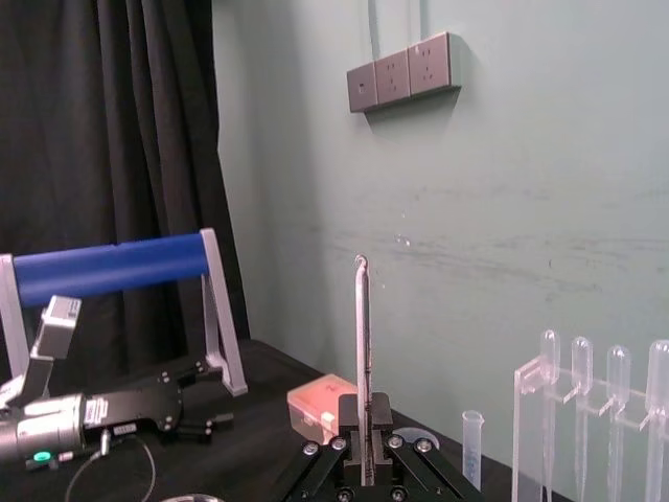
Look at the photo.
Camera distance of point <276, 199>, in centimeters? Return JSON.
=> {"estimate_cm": 128.4}
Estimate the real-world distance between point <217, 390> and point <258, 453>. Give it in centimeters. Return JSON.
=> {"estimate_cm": 20.8}
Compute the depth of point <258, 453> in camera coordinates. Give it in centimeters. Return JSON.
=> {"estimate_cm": 54.1}
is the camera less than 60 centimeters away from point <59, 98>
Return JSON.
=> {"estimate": false}
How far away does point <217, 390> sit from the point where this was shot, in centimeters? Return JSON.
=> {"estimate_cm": 71.8}
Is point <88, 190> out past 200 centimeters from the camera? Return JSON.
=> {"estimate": false}
